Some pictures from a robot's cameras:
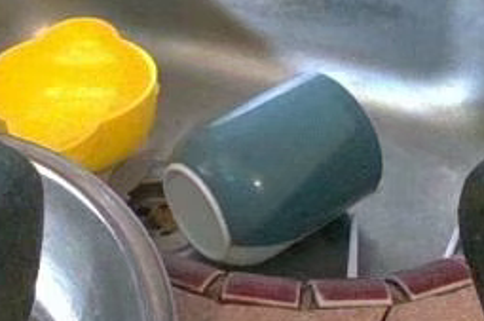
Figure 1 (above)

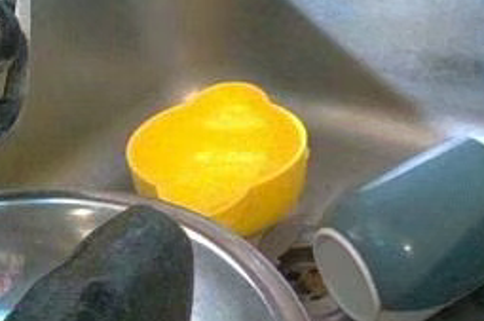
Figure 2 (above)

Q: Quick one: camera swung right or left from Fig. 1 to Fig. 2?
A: Left.
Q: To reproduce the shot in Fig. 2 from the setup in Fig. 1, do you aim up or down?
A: Up.
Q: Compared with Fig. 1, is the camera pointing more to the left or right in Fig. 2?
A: Left.
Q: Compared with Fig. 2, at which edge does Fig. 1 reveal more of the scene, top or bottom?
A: Bottom.
